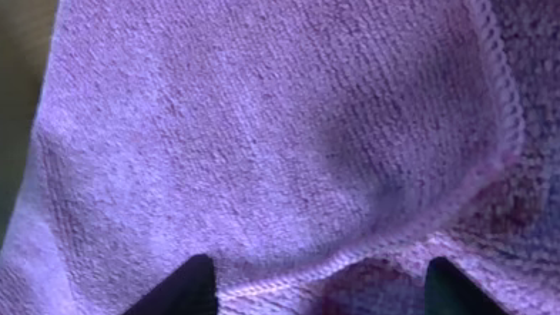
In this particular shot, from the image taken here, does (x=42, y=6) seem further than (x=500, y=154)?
Yes

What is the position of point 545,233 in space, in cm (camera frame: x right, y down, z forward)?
(5.7, 1.6, 9.6)

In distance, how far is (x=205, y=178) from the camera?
145 mm

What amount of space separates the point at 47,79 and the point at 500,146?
15.5cm

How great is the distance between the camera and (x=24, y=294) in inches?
8.36

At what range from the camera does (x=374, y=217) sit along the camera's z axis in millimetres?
112

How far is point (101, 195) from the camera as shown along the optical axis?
0.174 metres

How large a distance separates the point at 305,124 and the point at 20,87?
0.156 m

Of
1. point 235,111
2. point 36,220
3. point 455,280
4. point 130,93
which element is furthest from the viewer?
point 36,220

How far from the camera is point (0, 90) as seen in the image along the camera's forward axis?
0.735 ft

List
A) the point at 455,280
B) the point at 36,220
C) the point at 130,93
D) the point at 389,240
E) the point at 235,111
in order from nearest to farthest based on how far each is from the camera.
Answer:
the point at 455,280
the point at 389,240
the point at 235,111
the point at 130,93
the point at 36,220

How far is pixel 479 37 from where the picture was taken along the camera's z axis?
8.9 cm

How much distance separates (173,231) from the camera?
0.519 feet

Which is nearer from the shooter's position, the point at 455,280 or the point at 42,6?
the point at 455,280

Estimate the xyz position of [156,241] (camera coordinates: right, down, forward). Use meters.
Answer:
(-0.042, 0.028, 0.164)

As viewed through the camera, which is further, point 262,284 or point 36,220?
point 36,220

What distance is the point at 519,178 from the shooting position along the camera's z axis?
96 millimetres

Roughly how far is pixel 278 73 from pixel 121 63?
0.199 feet

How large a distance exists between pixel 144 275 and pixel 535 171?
0.427 feet

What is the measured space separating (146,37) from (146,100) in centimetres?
2.0

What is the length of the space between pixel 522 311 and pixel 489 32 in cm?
6.3

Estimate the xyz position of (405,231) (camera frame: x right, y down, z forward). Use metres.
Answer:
(0.028, 0.016, 0.101)

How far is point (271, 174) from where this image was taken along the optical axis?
131 millimetres
